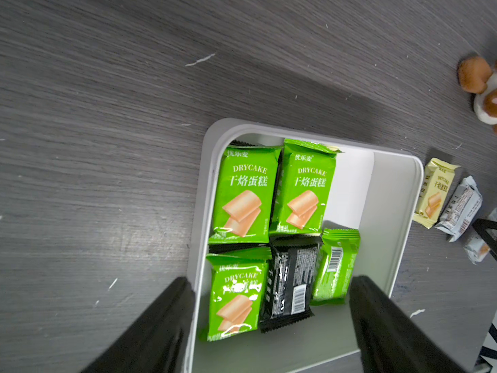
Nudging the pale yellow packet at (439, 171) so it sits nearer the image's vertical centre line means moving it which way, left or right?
Left
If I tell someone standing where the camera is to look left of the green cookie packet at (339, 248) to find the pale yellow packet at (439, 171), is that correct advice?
No
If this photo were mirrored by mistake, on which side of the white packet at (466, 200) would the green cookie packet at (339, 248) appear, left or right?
Right
